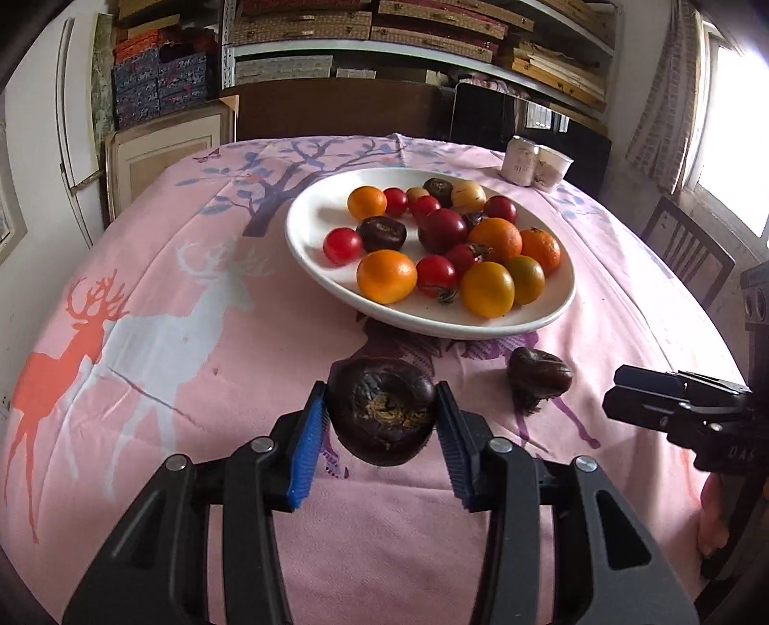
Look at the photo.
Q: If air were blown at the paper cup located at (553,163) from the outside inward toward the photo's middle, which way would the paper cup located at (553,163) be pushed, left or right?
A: left
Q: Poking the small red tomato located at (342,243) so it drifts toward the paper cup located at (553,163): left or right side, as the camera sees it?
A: left
